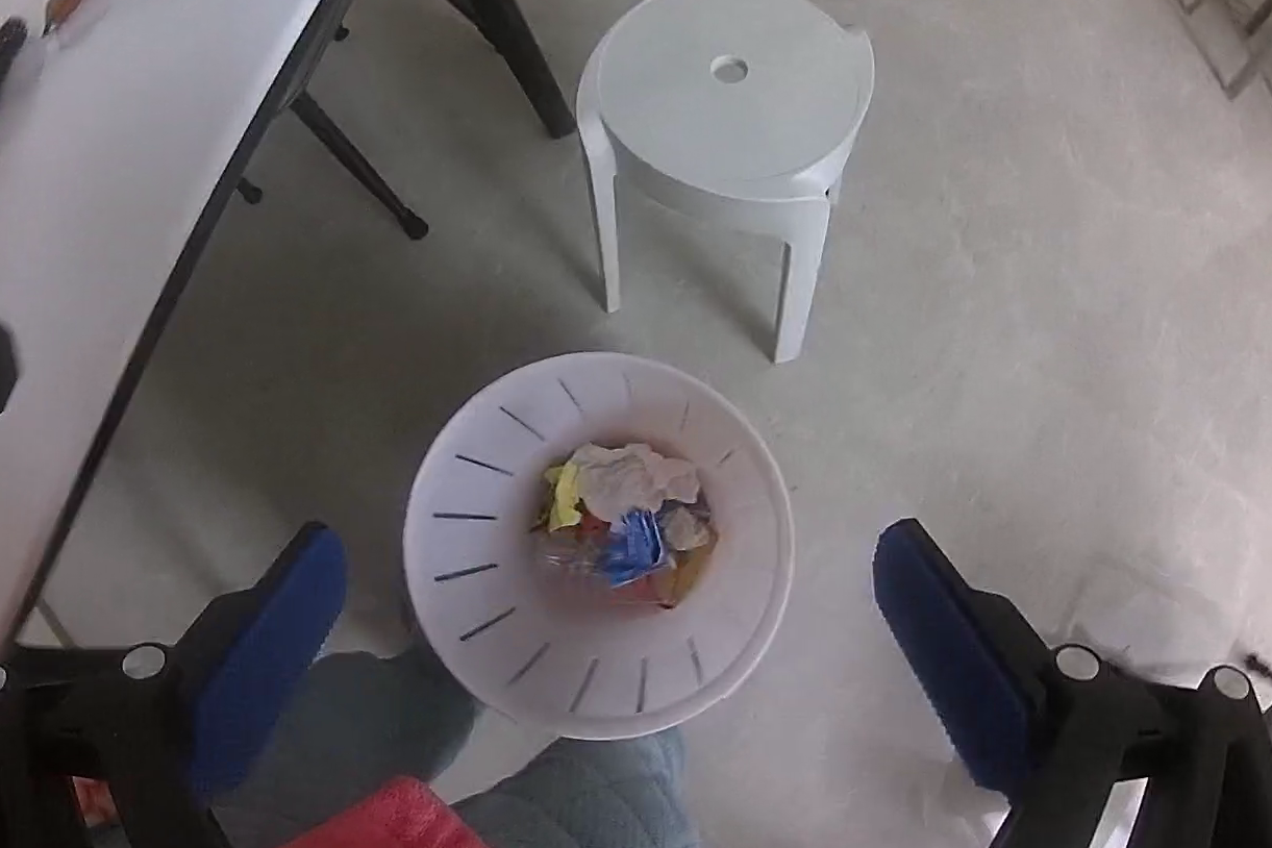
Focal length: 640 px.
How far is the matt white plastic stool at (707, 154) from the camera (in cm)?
60.2
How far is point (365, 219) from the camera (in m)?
1.096
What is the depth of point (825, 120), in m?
0.542
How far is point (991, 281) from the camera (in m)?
0.904
